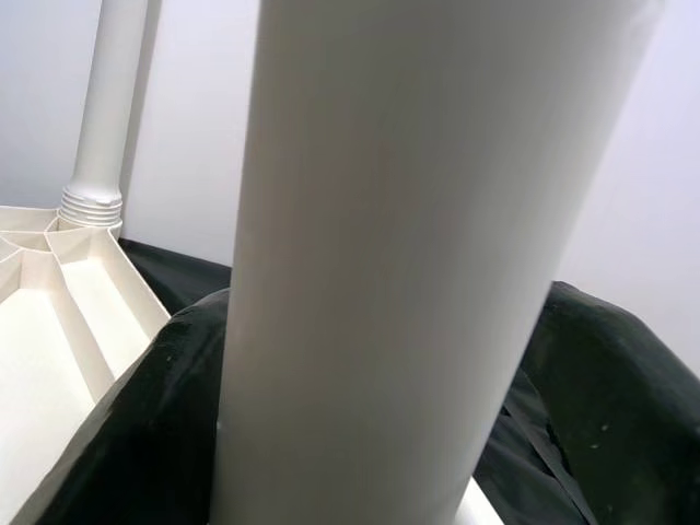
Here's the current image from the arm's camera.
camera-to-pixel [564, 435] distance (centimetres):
7.1
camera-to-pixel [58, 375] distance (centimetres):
28.8
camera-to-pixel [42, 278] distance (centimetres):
35.0
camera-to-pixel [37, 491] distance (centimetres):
5.4
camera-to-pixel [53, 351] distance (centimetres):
30.7
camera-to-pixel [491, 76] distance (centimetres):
4.4
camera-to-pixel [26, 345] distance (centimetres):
30.6
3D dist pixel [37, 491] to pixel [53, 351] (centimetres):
30.6
